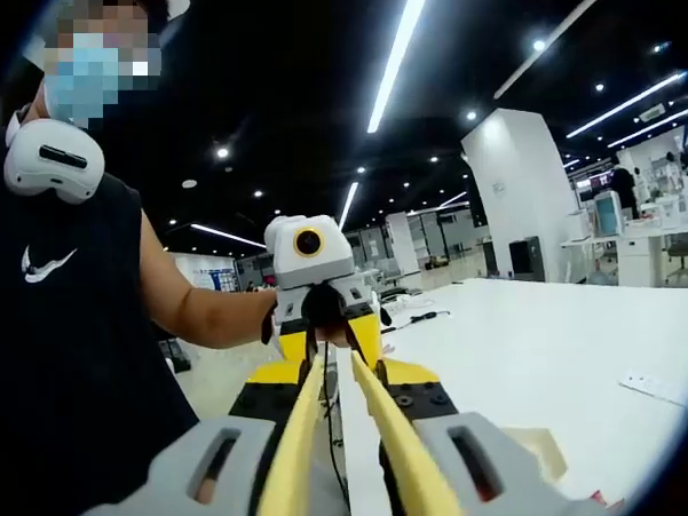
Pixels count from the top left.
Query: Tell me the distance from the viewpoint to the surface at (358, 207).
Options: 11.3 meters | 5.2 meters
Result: 5.2 meters
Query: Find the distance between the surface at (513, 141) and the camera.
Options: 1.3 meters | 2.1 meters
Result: 2.1 meters
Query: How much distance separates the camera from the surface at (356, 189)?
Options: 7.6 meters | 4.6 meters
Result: 4.6 meters
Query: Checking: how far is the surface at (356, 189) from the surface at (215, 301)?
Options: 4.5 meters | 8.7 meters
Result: 4.5 meters
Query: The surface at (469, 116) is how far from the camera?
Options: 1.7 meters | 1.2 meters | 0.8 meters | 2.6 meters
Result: 2.6 meters
